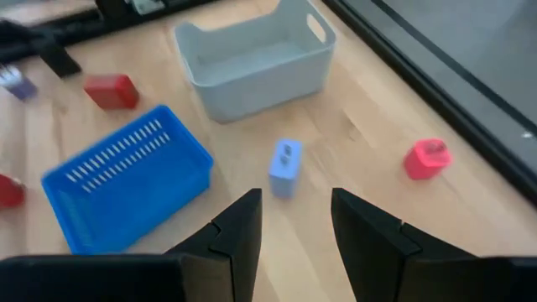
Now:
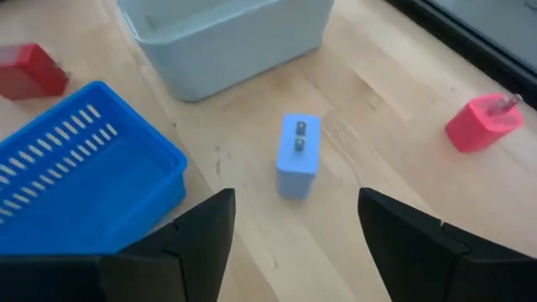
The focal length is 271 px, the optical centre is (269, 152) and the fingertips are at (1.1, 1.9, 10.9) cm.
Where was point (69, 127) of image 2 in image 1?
[142, 132]
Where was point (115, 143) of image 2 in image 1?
[167, 146]
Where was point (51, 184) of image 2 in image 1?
[121, 171]
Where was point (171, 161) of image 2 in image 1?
[204, 162]
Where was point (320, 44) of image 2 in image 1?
[320, 89]
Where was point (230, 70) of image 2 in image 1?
[251, 103]
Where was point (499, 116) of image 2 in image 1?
[435, 155]
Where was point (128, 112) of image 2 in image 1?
[181, 128]
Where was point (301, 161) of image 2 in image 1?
[286, 170]
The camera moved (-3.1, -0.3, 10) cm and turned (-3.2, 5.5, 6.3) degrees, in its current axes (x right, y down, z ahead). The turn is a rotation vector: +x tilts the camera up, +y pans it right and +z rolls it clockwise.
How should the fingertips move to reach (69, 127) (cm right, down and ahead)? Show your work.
Same point in image 1: (142, 132)
Lens distortion: small
Without the rotation = (142, 132) rotated by (3.2, -5.5, -6.3) degrees = (106, 132)
Disparity in x = 106 - 69 = 37 px
Pixels from centre = 106 - 269 = -163 px
Depth = (focal length × move right - pixels from centre × move ahead) / disparity = (271 × (-3.1) - (-163) × 10) / 37 = (-840.1 - (-1630)) / 37 = 789.9 / 37 = 21.3 cm
Right of the camera ≈ -16.0 cm
Down from the camera ≈ -2.0 cm
Offset = (right, down, depth) - fingertips = (-16.0, -2.0, 21.3) - (1.1, 1.9, 10.9) = (-17.1, -3.9, 10.4) cm
Would closing now pinch that exact spot? no
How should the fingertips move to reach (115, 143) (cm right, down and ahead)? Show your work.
Same point in image 1: (167, 146)
Lens distortion: small
Without the rotation = (167, 146) rotated by (3.2, -5.5, -6.3) degrees = (135, 143)
Disparity in x = 135 - 115 = 20 px
Pixels from centre = 135 - 269 = -134 px
Depth = (focal length × move right - pixels from centre × move ahead) / disparity = (271 × (-3.1) - (-134) × 10) / 20 = (-840.1 - (-1340)) / 20 = 499.9 / 20 = 25.0 cm
Right of the camera ≈ -14.4 cm
Down from the camera ≈ -0.8 cm
Offset = (right, down, depth) - fingertips = (-14.4, -0.8, 25.0) - (1.1, 1.9, 10.9) = (-15.5, -2.7, 14.1) cm
Would closing now pinch that exact spot? no
